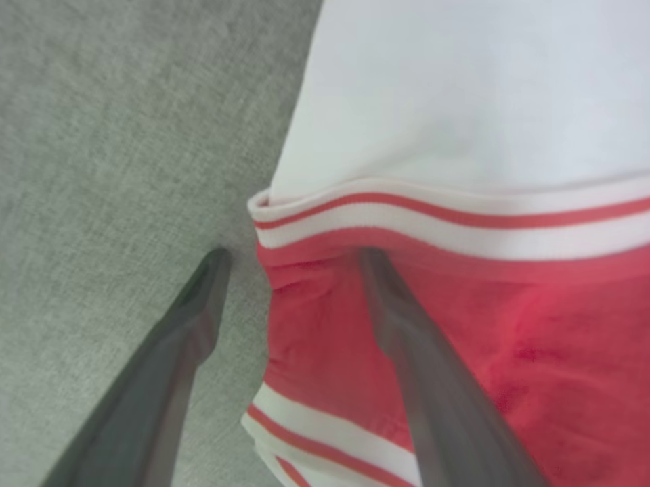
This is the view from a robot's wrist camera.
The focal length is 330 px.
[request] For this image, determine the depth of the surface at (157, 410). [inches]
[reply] About 2.4 inches.
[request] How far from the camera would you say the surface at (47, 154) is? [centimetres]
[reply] About 6.9 centimetres.
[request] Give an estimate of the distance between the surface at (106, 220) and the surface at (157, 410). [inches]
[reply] About 1.8 inches.
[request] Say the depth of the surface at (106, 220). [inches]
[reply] About 3.1 inches.
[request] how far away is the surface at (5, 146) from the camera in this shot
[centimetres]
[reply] About 6.8 centimetres.
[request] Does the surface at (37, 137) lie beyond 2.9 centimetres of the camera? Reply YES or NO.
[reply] YES.
